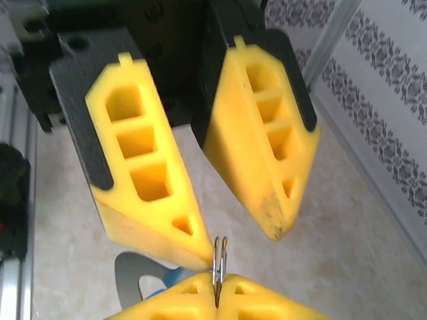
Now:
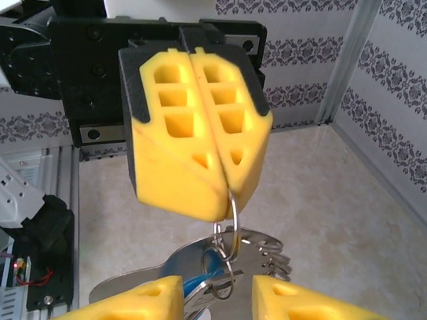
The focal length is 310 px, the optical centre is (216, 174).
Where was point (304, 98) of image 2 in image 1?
hidden
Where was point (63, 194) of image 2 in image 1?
[18, 142]
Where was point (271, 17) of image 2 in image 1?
out of view
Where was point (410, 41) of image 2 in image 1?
[402, 15]
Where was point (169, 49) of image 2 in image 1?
moved
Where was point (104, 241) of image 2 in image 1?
[63, 195]
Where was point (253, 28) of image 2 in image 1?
moved
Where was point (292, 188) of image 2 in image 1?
hidden
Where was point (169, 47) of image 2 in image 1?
moved
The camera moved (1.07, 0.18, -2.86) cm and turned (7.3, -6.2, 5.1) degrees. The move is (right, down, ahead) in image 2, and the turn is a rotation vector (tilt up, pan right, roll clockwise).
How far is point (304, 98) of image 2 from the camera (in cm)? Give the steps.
Match in image 1: hidden, so can't triangulate
Depth ≈ 91.7 cm
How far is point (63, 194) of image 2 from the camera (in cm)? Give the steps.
Match in image 1: (18, 142)
Lens distortion: small
Corrected for the turn = (18, 142) rotated by (-7.3, 6.2, -5.1) degrees = (62, 198)
Disparity in y = 198 - 194 = 4 px, too small to triangulate
Depth ≈ 68.1 cm
